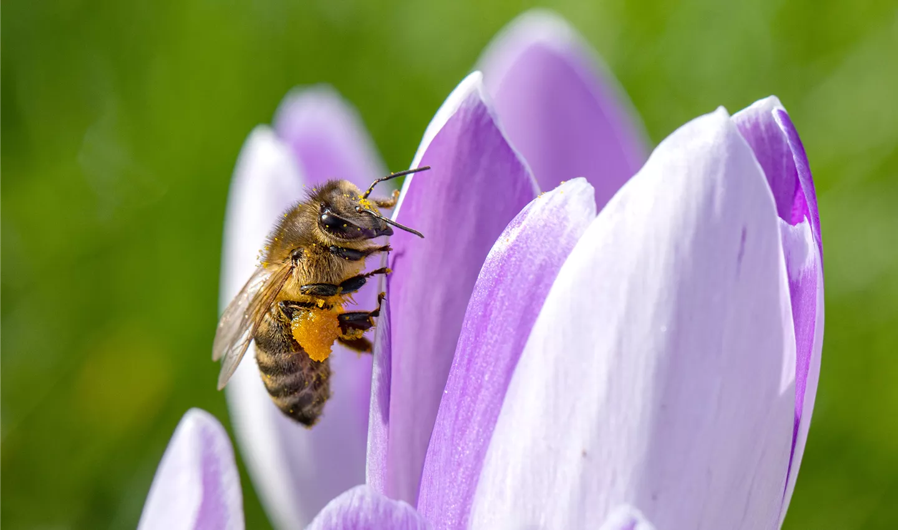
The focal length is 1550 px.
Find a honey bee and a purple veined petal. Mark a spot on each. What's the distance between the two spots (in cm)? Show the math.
Honey bee: pixel (307, 293), depth ≈ 8.5 cm
Purple veined petal: pixel (436, 277), depth ≈ 7.5 cm
Difference in the image plane ≈ 0.7 cm
Depth difference = 8.5 - 7.5 = 1.0 cm
Straight-line distance = √(difference in the image plane² + depth difference²) = √(0.7² + 1.0²) = 1.2 cm
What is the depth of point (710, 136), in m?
0.063
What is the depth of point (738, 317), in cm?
6.3
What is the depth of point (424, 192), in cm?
7.4
